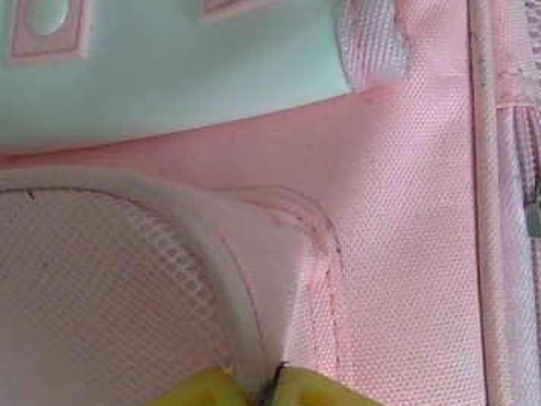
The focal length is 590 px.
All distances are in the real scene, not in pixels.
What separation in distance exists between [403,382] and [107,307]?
0.07 metres

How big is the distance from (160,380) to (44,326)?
0.078 feet

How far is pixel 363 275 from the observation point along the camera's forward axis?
0.423 feet

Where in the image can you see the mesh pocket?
(17, 303)

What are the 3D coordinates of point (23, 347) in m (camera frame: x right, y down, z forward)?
(-0.044, 0.025, 0.103)

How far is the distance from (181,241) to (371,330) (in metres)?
0.06

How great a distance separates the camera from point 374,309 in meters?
0.13

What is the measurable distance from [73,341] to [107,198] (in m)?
0.03

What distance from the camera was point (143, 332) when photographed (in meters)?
0.09

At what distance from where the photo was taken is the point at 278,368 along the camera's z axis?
0.09m

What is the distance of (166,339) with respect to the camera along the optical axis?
0.304 ft

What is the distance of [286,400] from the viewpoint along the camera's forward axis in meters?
0.08

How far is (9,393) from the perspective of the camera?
0.10m

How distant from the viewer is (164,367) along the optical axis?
94 mm

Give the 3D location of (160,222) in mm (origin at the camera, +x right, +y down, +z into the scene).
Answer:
(-17, 3, 91)
